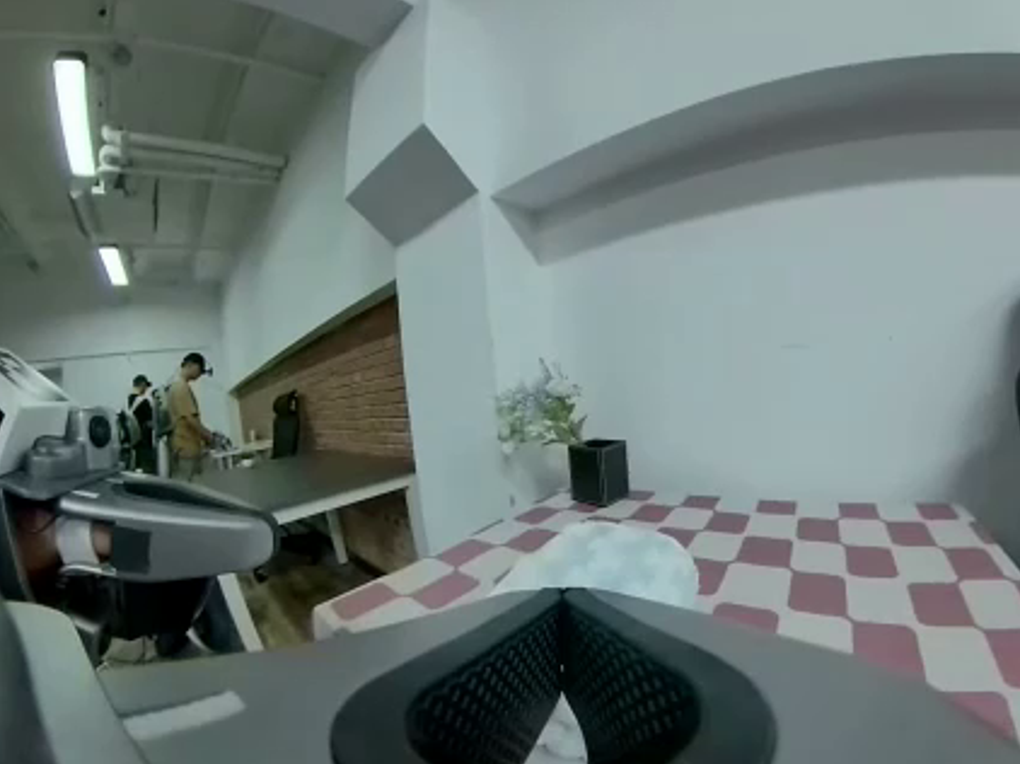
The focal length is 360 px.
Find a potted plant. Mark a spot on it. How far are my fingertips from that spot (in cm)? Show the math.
Where the fingertips would meet: at (539, 582), depth ≈ 10.7 cm
Potted plant: at (540, 409), depth ≈ 66.4 cm
Ahead = object depth - fingertip depth = 66.4 - 10.7 = 55.7 cm
Right of the fingertips ≈ -3.2 cm
Down from the fingertips ≈ -5.7 cm
Distance = sqrt(ahead^2 + right^2 + down^2) = sqrt(55.7^2 + (-3.2)^2 + (-5.7)^2) = 56.1 cm
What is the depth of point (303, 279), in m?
1.751
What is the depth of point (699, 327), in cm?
71.4
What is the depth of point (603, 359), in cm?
85.7
